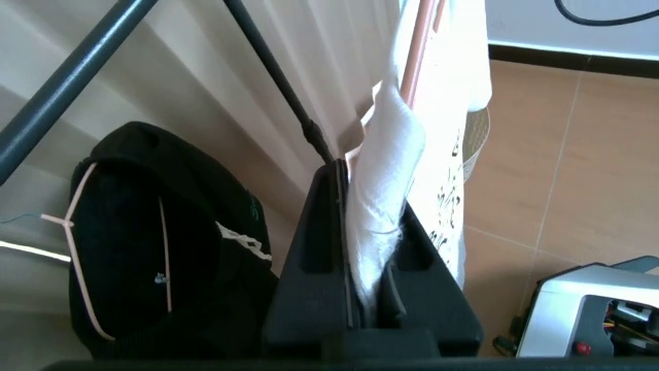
If I'm looking through this camera, how far away is the spot at pixel x=616, y=308? (in cm) No need to be exact. Just the number. 86
How far is the spot at pixel x=593, y=86 from me, looking through this camera? (in cm) No need to be exact. Just the number. 132
Which is the far one, the spot at pixel x=544, y=257 or the spot at pixel x=507, y=128? spot at pixel x=507, y=128
Please report the distance between the lens and the spot at pixel x=508, y=255. (in cm) No need to be exact. Just the number. 117
The spot at pixel x=656, y=79: less than 58 cm from camera? True or false? False
Can you measure the spot at pixel x=507, y=128 to the spot at pixel x=656, y=79? (in cm) No need to be exact. Just the number. 52
